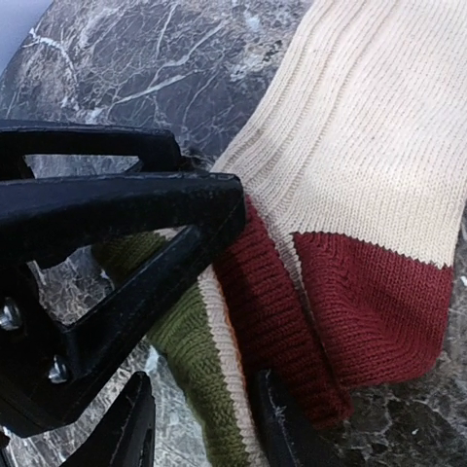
Q1. my fingertips and the sock at pixel (369, 133): how far apart?
A1. roughly 97 mm

